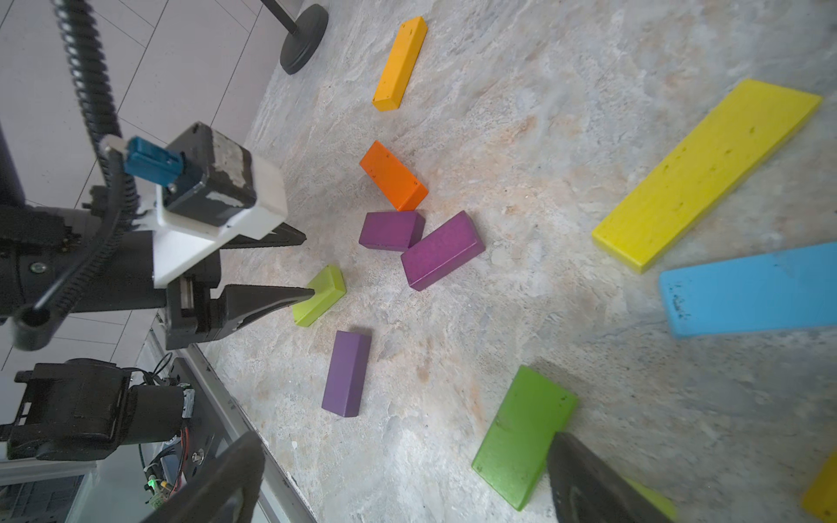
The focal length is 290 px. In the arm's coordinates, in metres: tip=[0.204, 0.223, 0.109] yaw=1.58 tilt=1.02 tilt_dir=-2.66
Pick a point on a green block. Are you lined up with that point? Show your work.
Green block: pixel (520, 435)
Spot straight below the gripper: (502, 431)
Error right in the image ≈ 0.009 m
Error up in the image ≈ -0.002 m
Image right, in the arm's axes = (cos(yaw), sin(yaw)) = (cos(1.58), sin(1.58)) = (-0.009, 1.000)
Image up, in the arm's axes = (-sin(yaw), cos(yaw)) = (-1.000, -0.009)
Move = error right × image right + error up × image up = 0.009 × (-0.009, 1.000) + (-0.002) × (-1.000, -0.009) = (0.002, 0.009) m
Target = tip + move = (0.204, 0.223) + (0.002, 0.009) = (0.206, 0.232) m
Distance to move = √(0.002² + 0.009²) = 0.009 m
Lined up (within 0.02 m)? 0.009 < 0.02, so yes
